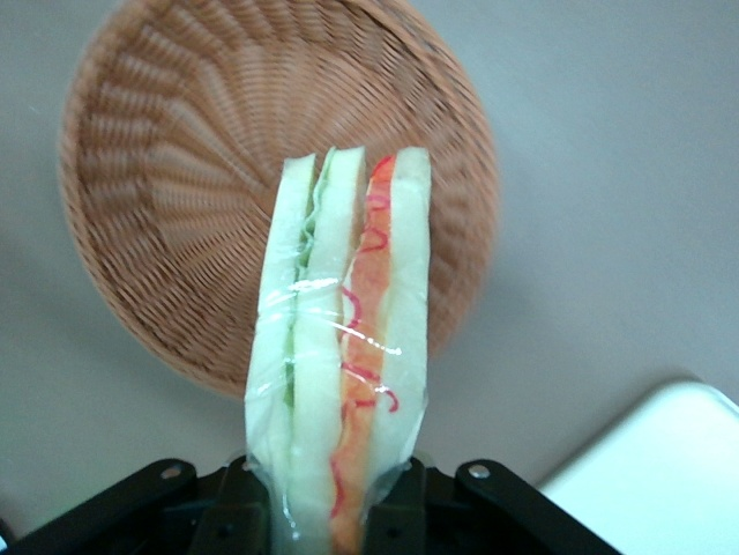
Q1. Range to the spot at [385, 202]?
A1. 5.6 in

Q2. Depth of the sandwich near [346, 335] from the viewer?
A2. 4.7 in

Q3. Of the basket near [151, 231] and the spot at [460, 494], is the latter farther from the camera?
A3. no

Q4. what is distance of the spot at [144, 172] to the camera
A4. 13.2 in

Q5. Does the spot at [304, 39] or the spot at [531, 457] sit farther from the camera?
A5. the spot at [531, 457]

